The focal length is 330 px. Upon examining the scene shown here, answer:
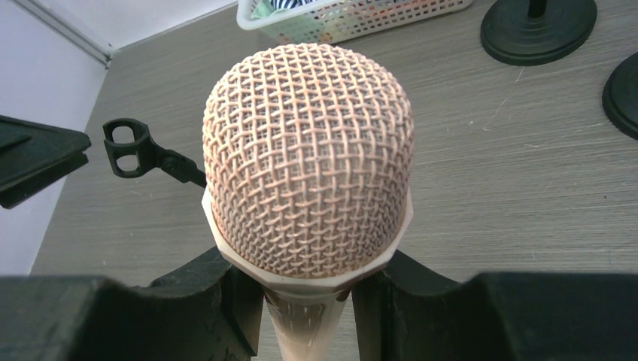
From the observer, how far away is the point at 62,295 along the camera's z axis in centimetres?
3.2

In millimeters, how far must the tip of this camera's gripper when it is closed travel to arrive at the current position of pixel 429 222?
239

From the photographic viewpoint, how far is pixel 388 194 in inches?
2.58

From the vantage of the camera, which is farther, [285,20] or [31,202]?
[31,202]

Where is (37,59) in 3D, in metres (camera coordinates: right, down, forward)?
(-0.643, -0.292, 0.747)

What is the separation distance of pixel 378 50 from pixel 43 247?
28.79 inches

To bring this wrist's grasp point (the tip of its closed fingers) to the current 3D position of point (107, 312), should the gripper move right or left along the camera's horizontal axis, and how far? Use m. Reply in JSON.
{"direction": "left", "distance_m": 0.020}

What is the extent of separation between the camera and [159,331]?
0.153ft

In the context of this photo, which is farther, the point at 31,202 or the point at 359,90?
the point at 31,202

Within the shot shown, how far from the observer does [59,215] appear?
25.97 inches

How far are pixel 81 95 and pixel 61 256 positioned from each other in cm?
44.5

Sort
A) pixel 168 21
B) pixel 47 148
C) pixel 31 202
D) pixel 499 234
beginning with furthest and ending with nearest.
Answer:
1. pixel 168 21
2. pixel 31 202
3. pixel 499 234
4. pixel 47 148

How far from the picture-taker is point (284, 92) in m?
0.062

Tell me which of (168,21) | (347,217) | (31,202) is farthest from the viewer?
(168,21)

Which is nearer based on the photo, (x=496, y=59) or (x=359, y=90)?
(x=359, y=90)

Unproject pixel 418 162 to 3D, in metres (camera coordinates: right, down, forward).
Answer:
(0.121, -0.026, 0.381)

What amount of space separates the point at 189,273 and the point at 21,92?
90.9 centimetres

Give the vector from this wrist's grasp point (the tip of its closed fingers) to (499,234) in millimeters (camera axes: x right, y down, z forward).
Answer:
(185, 31, 169)

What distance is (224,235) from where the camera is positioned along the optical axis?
2.94 inches

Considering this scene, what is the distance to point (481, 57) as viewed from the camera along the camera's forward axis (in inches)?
15.59

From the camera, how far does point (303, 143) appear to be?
0.058 meters

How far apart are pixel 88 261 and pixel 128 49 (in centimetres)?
54.4

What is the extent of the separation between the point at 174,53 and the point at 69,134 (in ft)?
1.770

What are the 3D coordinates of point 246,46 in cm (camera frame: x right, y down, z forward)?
(-12.8, -25.9, 60.6)

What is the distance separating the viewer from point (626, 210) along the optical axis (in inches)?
11.18

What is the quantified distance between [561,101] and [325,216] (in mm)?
391

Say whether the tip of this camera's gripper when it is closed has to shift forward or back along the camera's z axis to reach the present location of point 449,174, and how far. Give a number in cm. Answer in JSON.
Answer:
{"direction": "forward", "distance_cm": 21.1}
